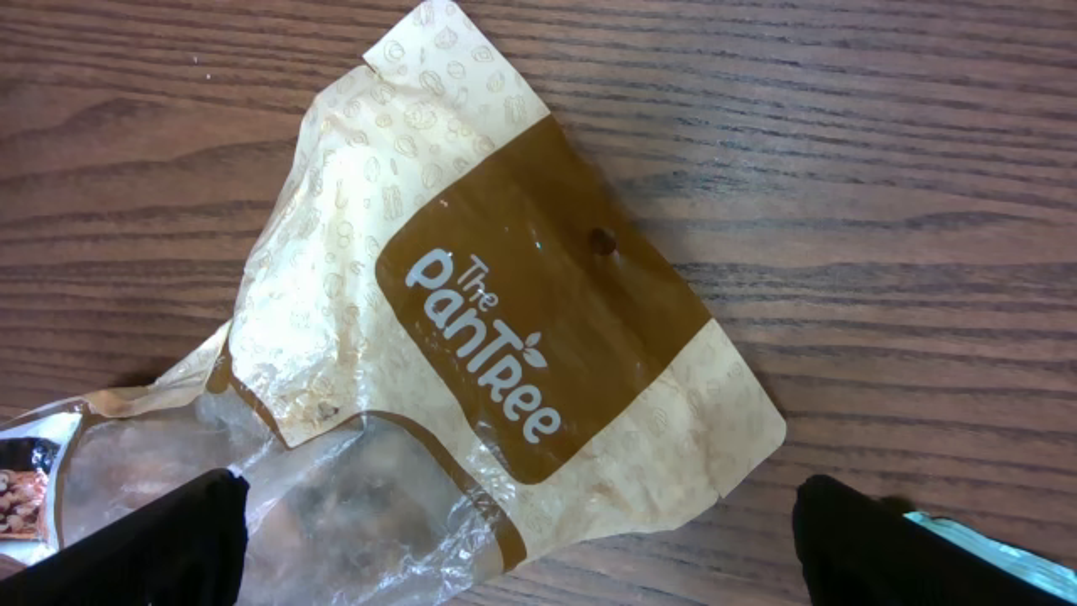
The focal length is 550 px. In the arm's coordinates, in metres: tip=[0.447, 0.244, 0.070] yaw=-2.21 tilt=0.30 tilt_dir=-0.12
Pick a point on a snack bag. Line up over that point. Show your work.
Snack bag: pixel (473, 393)
Going straight down, the gripper lands at: (559, 412)
Error right in the picture ≈ -0.021 m
Error up in the picture ≈ 0.005 m
Picture right, in the arm's axes = (cos(yaw), sin(yaw)) = (cos(-2.21), sin(-2.21)) = (-0.597, -0.803)
Picture up, in the arm's axes = (-sin(yaw), cos(yaw)) = (0.803, -0.597)
Move = error right × picture right + error up × picture up = -0.021 × (-0.597, -0.803) + 0.005 × (0.803, -0.597) = (0.017, 0.014) m
Goal = tip + move = (0.447, 0.244) + (0.017, 0.014) = (0.464, 0.258) m
Distance to move = √(0.017² + 0.014²) = 0.022 m
Lined up already (within 0.02 m)? 0.022 ≥ 0.02, so no
